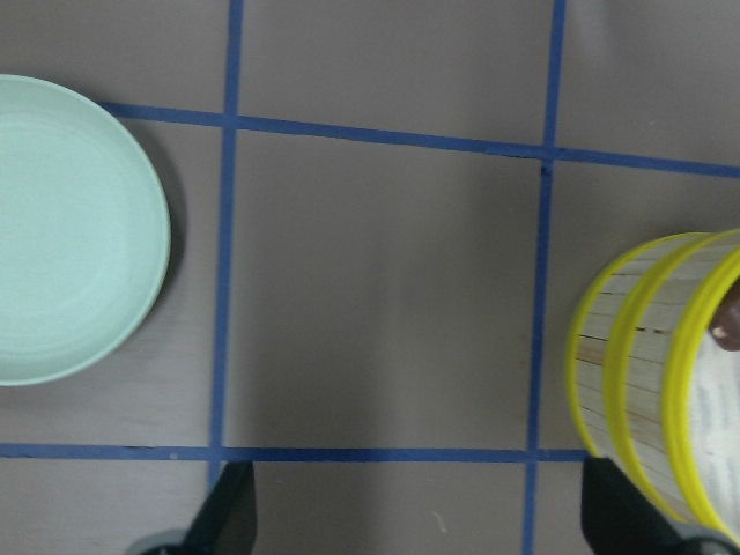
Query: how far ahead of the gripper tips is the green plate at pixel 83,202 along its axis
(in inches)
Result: 8.8 in
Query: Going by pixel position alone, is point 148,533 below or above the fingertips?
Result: Below
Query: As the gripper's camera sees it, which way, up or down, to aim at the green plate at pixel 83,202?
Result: Up
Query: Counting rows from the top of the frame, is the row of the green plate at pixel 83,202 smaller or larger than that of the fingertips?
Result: Smaller
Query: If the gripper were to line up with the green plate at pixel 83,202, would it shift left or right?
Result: Left
